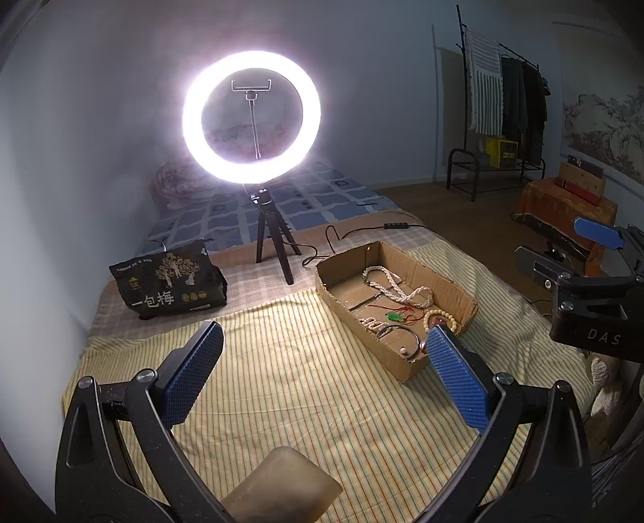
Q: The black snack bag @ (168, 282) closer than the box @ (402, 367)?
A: No.
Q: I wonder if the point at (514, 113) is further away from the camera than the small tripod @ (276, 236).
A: Yes.
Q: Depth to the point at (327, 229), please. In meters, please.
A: 0.720
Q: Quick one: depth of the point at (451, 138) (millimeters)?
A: 1972
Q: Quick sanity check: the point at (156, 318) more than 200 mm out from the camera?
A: Yes.
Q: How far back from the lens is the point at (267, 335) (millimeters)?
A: 407
